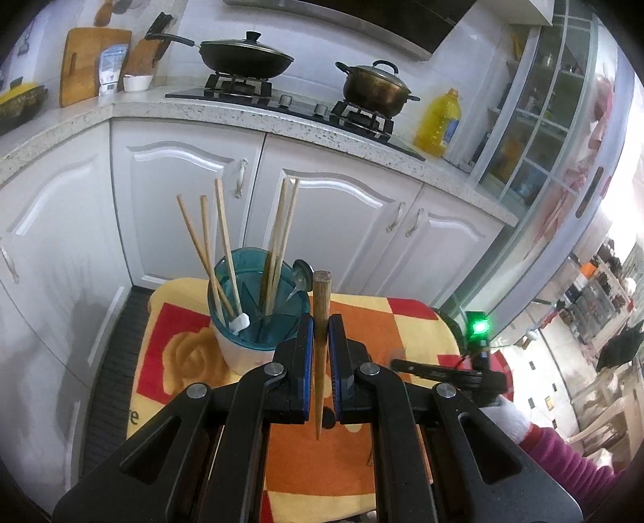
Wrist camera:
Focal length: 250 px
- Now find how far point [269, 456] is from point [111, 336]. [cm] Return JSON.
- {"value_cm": 79.9}
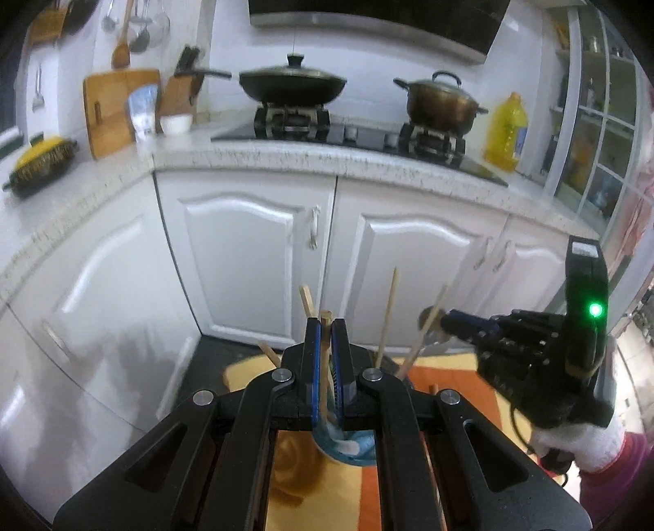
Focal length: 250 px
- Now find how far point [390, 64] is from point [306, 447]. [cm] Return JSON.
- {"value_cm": 117.1}
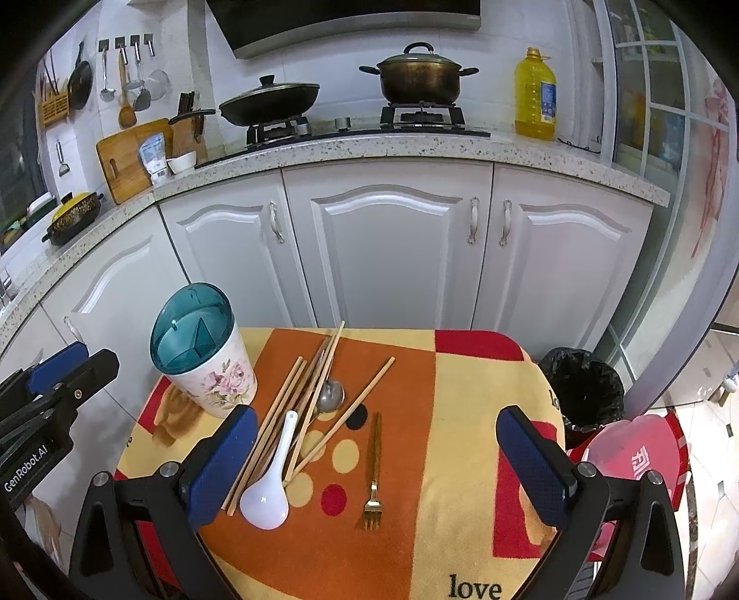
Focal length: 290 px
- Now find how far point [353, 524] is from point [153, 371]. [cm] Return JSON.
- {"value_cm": 79.3}
